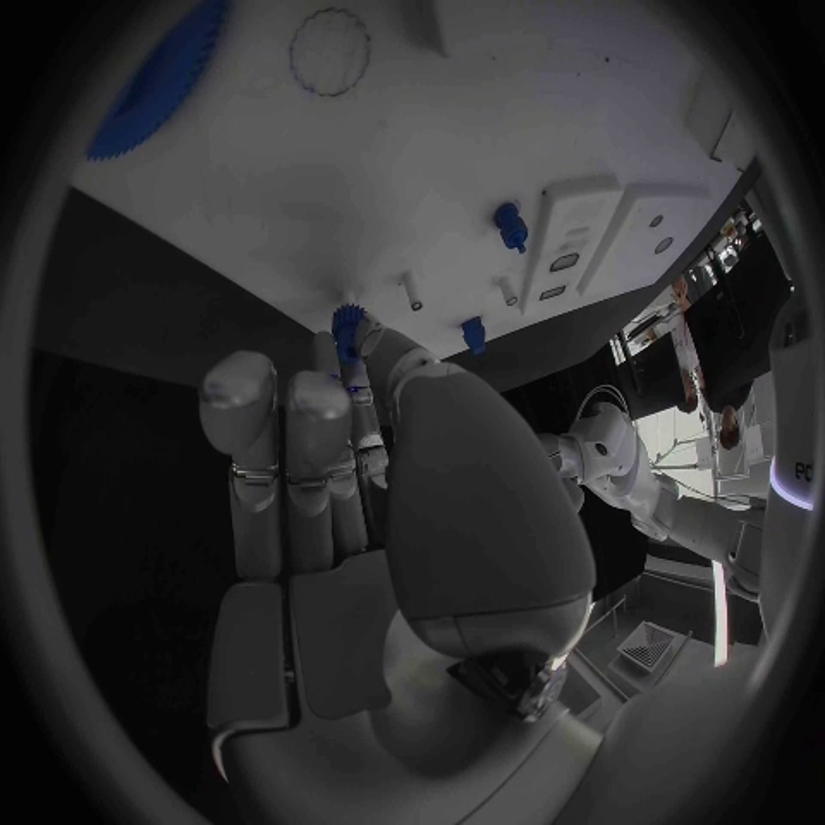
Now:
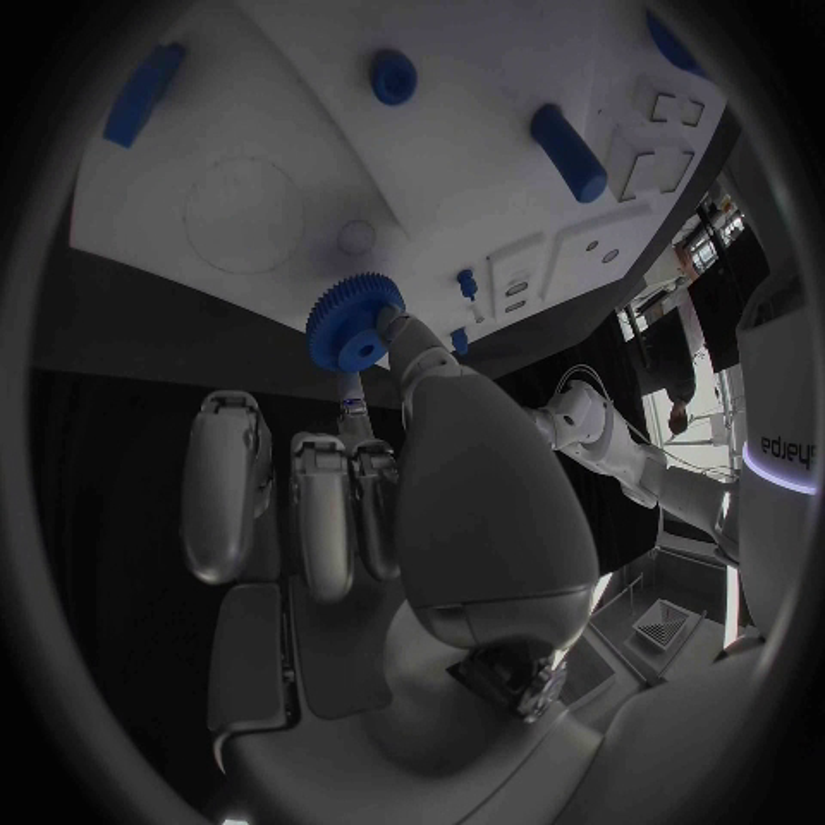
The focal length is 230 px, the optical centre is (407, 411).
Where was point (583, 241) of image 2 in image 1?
[651, 209]
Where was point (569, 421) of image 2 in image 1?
[602, 451]
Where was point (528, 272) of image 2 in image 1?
[586, 236]
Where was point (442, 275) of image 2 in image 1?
[476, 205]
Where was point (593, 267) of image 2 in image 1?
[644, 256]
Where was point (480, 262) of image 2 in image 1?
[533, 198]
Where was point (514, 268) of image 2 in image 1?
[574, 223]
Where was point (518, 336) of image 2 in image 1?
[535, 341]
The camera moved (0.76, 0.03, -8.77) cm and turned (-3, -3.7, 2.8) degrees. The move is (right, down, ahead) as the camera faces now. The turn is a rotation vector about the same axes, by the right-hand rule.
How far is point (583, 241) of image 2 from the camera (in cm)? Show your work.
Match in image 1: (651, 209)
Lens distortion: too large to triangulate
Depth by eye ≈ 14.8 cm
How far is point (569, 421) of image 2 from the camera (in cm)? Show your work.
Match in image 1: (602, 451)
Lens distortion: too large to triangulate
Depth by eye ≈ 29.9 cm
